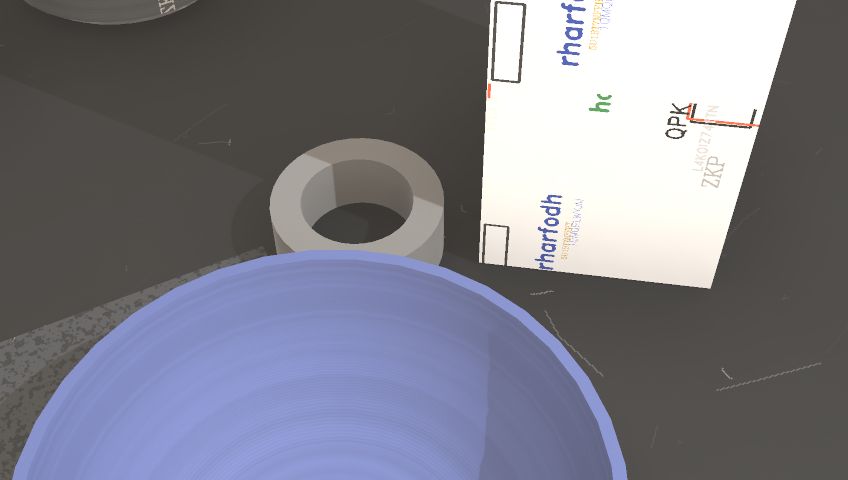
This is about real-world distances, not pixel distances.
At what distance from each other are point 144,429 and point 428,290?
7.5cm

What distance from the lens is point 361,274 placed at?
0.285m

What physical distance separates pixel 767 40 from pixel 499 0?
6.1 cm

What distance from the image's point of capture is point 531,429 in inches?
10.85

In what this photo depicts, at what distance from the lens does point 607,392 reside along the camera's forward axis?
1.022ft

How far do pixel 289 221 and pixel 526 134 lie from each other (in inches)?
2.88

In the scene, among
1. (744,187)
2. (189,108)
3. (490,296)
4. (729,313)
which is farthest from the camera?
(189,108)

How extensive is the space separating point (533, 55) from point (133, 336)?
114 mm

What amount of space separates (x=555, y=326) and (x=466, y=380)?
47 mm

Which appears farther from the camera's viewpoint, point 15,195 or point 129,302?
point 15,195

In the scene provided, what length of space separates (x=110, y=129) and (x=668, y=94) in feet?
0.612

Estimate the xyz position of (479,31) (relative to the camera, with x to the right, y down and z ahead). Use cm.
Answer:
(1.9, -7.2, 40.5)

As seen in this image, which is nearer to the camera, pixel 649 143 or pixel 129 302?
pixel 649 143

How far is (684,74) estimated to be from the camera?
27.4 centimetres

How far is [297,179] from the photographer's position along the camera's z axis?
33.6 centimetres

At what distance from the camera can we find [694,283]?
0.332m

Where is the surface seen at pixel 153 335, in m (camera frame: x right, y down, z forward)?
(-0.064, 0.023, 0.275)

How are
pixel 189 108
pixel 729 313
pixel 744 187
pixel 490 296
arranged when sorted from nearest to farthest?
1. pixel 490 296
2. pixel 729 313
3. pixel 744 187
4. pixel 189 108

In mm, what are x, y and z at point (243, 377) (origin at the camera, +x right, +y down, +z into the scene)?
(-45, 34, 292)

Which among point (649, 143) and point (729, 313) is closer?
point (649, 143)

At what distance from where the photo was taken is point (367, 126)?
376 millimetres

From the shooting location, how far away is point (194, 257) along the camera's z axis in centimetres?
34.2

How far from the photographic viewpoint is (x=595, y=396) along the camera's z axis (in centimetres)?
25.7
